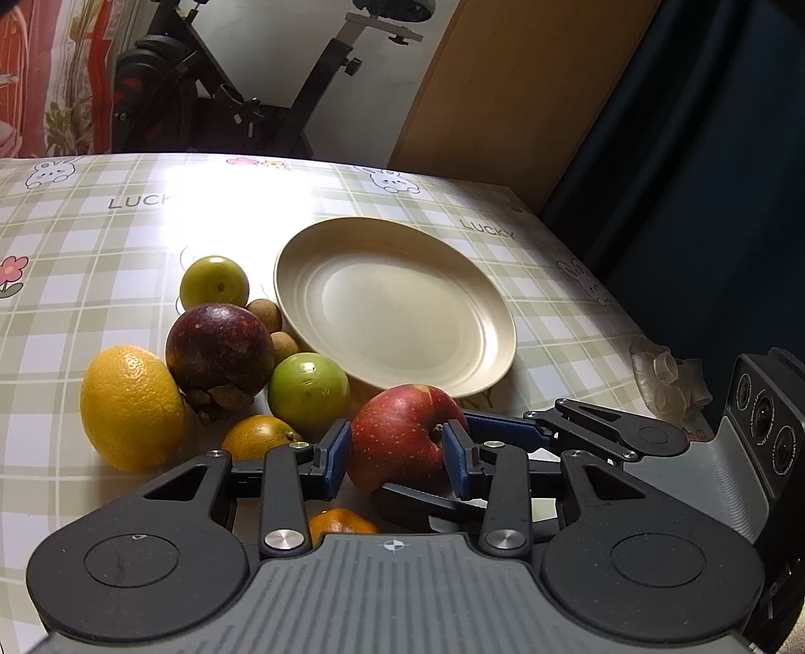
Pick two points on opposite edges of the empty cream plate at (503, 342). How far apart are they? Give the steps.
Physical size ≈ 19.3 cm
Edge pixels: (279, 254), (512, 362)
Size in the image = √((512 - 279)² + (362 - 254)²) = 257 px
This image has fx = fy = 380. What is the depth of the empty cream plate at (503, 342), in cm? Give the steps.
Distance from the camera = focal length · physical size / size in the image = 380 · 19.3 / 257 = 28.5 cm
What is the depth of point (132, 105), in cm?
79.2
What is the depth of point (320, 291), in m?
0.28
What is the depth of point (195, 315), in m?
0.17
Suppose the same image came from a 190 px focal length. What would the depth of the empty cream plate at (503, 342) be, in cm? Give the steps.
Distance from the camera = focal length · physical size / size in the image = 190 · 19.3 / 257 = 14.3 cm
